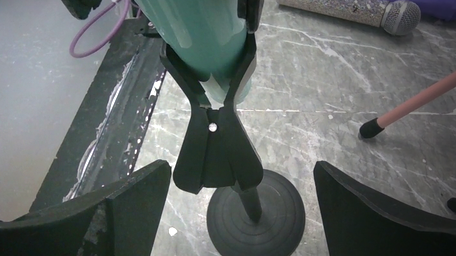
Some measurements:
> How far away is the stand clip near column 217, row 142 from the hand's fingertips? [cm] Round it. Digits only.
3
